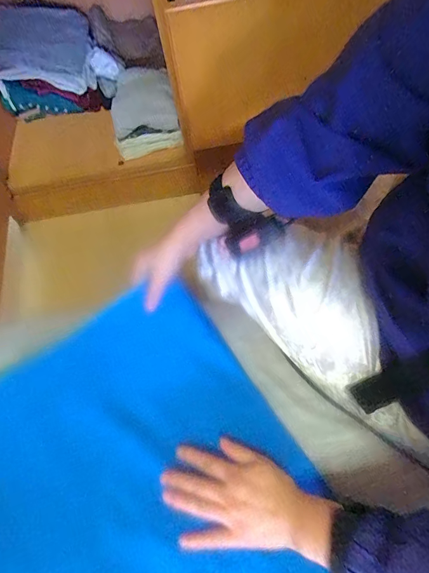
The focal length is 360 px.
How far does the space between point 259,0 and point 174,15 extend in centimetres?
11.4

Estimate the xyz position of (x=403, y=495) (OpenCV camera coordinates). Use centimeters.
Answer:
(21.8, 24.1, 41.6)

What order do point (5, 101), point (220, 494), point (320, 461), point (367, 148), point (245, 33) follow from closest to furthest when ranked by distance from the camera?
point (367, 148) < point (220, 494) < point (320, 461) < point (245, 33) < point (5, 101)

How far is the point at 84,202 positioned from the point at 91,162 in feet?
0.880

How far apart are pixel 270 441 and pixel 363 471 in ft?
0.376

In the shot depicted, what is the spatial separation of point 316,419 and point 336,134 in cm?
34.2

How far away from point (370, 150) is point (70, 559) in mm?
539

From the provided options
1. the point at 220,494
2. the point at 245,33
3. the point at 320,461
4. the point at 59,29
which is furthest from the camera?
the point at 59,29

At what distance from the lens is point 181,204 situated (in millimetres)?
1096

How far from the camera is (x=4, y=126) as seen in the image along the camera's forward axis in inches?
41.96

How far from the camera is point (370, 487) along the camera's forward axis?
42.7 cm

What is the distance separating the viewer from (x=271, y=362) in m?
0.502

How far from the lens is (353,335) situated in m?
0.400

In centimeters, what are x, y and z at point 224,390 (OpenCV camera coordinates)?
(1.4, 14.2, 49.1)

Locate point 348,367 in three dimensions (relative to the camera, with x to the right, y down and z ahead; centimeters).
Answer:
(15.0, 9.1, 40.6)

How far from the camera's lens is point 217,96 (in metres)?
0.587

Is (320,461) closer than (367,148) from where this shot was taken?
No

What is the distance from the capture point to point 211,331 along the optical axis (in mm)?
504

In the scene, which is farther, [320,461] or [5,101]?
[5,101]

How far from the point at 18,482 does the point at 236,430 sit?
282 millimetres

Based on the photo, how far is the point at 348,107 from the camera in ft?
1.032

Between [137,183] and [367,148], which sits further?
[137,183]

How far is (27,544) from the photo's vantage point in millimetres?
421
